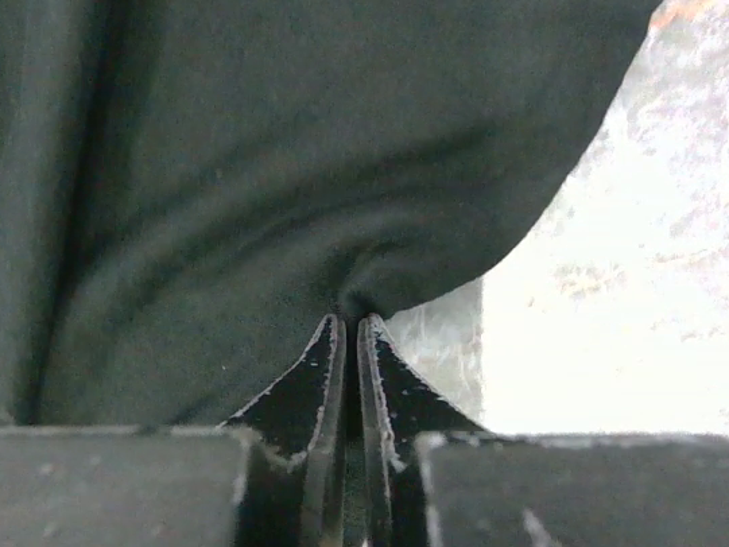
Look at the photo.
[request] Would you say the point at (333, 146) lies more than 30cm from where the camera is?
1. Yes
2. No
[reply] 2. No
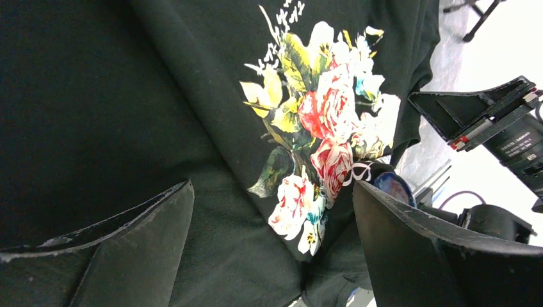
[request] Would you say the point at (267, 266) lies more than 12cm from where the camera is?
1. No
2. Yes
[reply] 2. Yes
